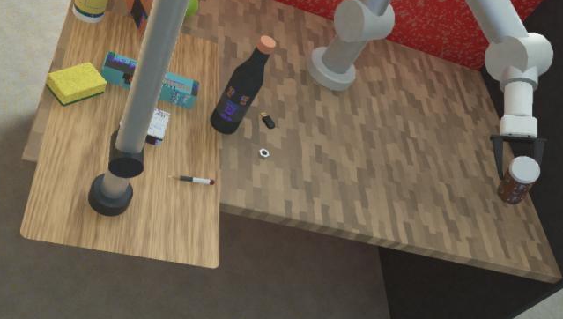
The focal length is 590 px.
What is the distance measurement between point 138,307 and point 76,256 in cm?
22.2

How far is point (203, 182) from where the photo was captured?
1.098 metres

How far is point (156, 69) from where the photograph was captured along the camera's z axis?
2.461 feet

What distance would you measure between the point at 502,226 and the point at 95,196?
94.1 centimetres

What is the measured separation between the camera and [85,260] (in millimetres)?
1637

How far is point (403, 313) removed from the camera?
1.909 metres

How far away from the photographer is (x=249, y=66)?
3.582 feet

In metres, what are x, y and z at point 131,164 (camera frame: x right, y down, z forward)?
(-0.224, 0.007, 0.882)

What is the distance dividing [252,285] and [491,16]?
1.048 metres

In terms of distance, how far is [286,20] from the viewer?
1.556 meters

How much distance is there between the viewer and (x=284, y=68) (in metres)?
1.425

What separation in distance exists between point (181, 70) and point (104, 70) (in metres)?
0.185

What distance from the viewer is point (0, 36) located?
199.0 centimetres

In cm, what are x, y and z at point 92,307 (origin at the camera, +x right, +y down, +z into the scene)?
(-49.8, 39.2, 156.6)

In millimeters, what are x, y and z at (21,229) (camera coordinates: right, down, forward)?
(-397, 107, 898)

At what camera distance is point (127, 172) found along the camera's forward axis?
0.896 m

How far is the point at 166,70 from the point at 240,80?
0.349 metres
